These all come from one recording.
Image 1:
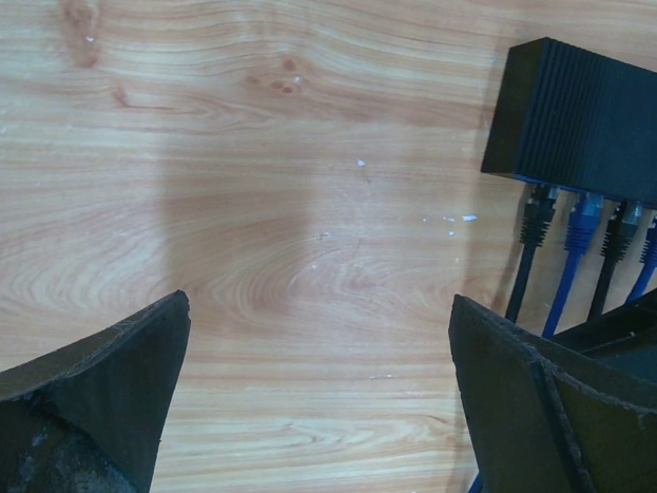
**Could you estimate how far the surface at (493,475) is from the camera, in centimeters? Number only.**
11.2

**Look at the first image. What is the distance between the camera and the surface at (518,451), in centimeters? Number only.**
9.9

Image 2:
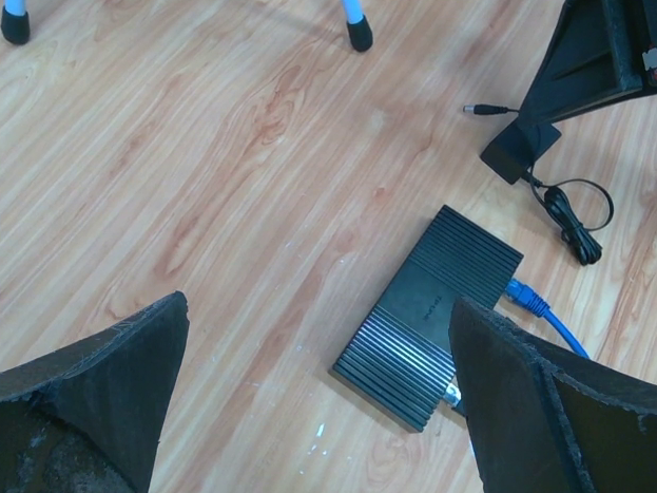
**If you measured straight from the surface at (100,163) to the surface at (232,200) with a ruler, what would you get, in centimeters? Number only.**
10.5

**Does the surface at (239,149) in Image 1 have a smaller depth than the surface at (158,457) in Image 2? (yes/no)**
yes

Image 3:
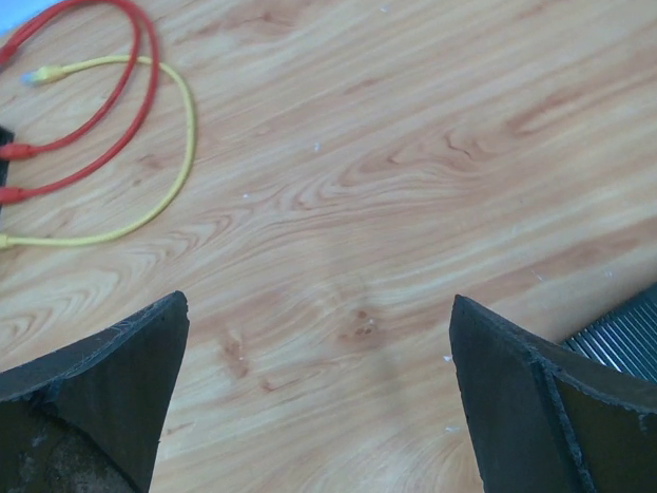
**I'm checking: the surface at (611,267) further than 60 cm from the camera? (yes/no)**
no

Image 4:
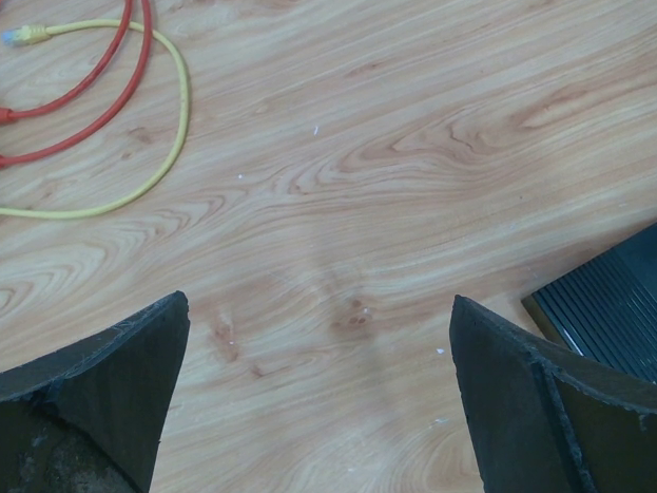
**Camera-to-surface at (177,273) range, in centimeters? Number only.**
32.4

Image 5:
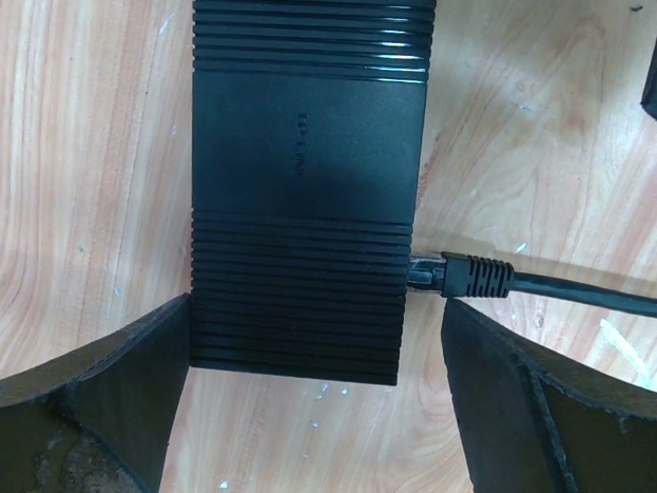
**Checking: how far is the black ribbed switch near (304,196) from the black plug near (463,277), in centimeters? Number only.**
6.0

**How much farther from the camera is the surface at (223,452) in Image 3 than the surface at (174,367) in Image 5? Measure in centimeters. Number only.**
16.8

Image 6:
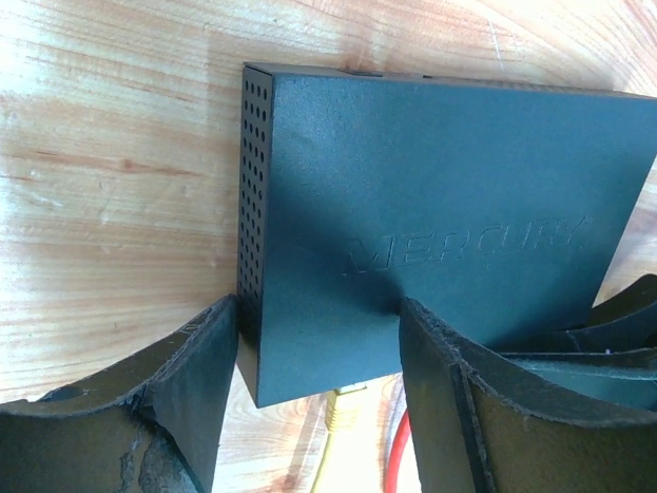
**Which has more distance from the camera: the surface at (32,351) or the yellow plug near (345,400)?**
yellow plug near (345,400)

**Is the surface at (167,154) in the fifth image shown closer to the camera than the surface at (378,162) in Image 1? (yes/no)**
yes

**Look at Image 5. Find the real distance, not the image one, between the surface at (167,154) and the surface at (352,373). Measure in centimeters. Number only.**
9.6

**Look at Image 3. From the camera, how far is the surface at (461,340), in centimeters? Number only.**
13.7

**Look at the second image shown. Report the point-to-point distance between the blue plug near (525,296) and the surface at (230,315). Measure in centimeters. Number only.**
20.2

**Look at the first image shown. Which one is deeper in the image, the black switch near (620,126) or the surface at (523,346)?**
black switch near (620,126)

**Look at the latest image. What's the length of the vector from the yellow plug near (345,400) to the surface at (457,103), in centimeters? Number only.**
12.0

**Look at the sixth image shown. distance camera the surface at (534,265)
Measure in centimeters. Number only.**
17.5

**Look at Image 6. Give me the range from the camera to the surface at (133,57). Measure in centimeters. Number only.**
10.9

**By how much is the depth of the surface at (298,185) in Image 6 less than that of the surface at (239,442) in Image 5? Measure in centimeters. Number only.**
6.1

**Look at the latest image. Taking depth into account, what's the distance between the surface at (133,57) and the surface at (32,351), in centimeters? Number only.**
8.7

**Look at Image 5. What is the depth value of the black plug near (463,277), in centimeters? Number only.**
15.1

